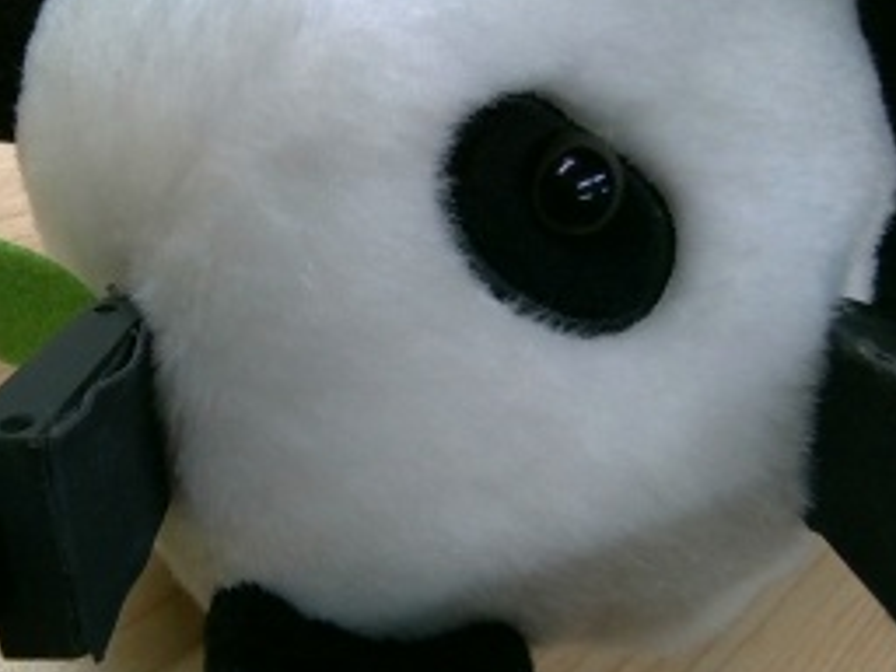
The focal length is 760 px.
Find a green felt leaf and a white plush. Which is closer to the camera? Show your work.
Green felt leaf: pixel (1, 292), depth ≈ 10.6 cm
White plush: pixel (456, 467), depth ≈ 7.9 cm
Compare the depths: 7.9 < 10.6
Closer to the camera: white plush
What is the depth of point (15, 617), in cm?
6.9
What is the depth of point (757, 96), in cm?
7.9
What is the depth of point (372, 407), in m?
0.080
